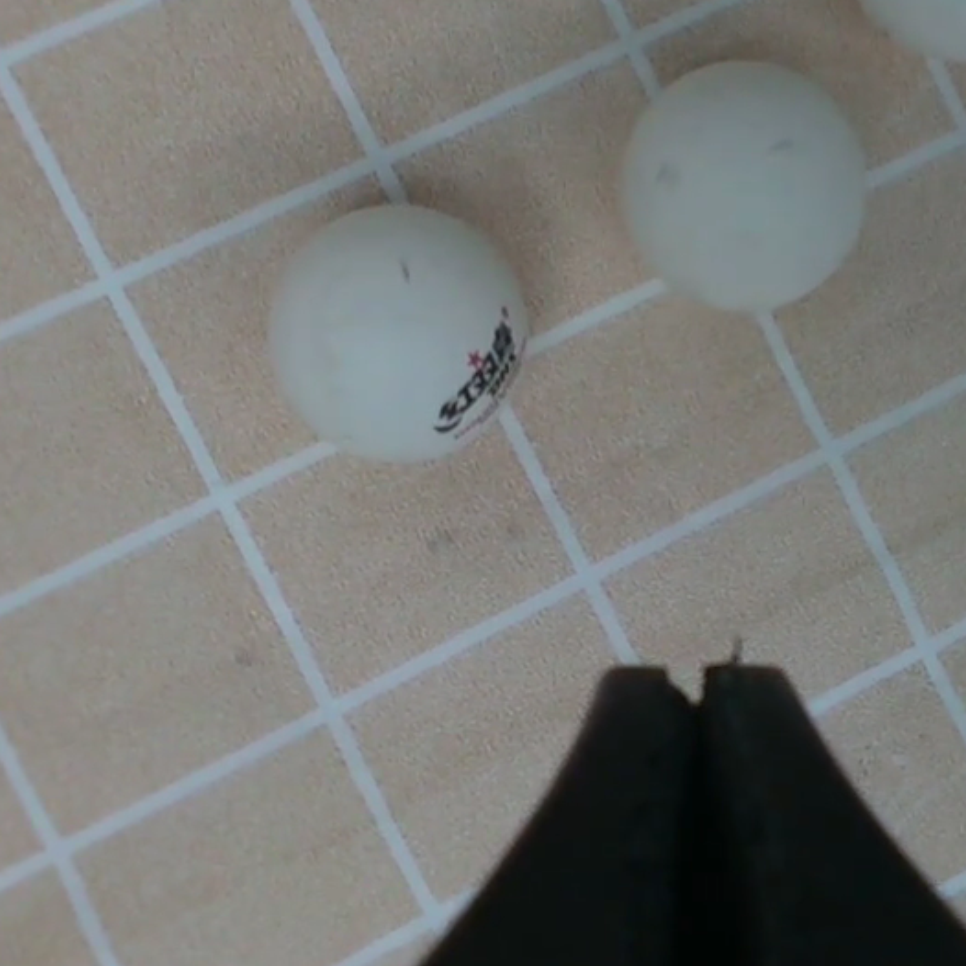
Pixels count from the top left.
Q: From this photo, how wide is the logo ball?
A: 3.7cm
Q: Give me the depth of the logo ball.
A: 24.0cm
